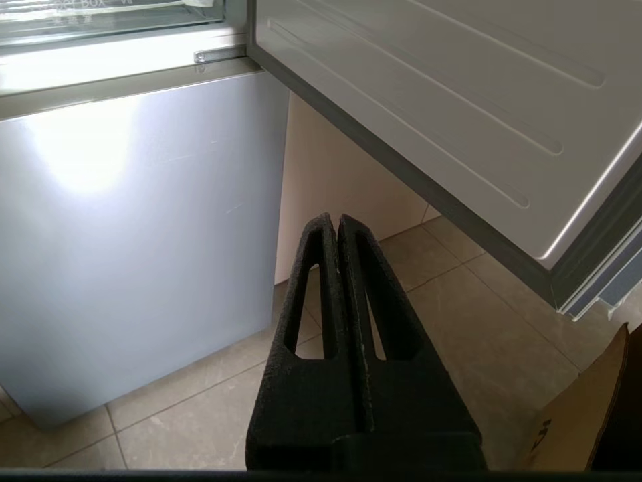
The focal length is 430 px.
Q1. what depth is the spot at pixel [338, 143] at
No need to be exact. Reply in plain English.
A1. Close to 103 cm.

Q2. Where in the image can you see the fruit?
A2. I'd need a view that shows the fruit, and this one doesn't.

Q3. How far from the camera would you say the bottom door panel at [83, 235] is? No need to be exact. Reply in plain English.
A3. Its depth is about 71 cm.

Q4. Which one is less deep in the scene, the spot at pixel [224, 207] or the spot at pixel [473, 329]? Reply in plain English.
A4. The spot at pixel [224, 207], I think.

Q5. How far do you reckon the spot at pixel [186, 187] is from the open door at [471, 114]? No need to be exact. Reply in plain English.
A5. ~53 cm

